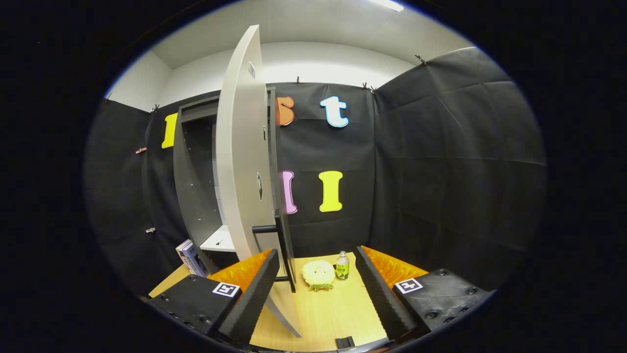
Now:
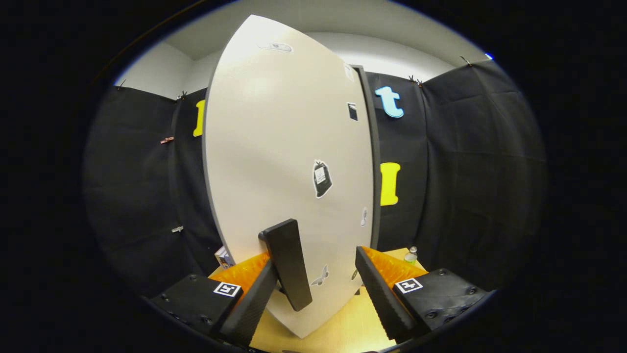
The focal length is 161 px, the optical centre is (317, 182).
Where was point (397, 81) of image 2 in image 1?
[348, 89]
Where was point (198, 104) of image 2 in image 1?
[167, 117]
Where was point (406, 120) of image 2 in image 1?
[352, 128]
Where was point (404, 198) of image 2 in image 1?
[348, 204]
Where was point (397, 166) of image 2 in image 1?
[338, 174]
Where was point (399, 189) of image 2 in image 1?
[343, 196]
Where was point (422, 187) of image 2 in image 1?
[369, 193]
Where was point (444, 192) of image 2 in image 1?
[390, 198]
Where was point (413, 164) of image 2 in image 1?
[359, 171]
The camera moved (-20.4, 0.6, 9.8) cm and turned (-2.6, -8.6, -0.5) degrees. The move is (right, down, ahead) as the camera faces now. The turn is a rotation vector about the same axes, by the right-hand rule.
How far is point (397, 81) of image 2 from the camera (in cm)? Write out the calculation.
In image 1: (348, 89)
Lens distortion: too large to triangulate
Estimated depth: about 85.4 cm
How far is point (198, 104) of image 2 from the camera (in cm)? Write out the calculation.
In image 1: (167, 117)
Lens distortion: too large to triangulate
Estimated depth: about 79.2 cm
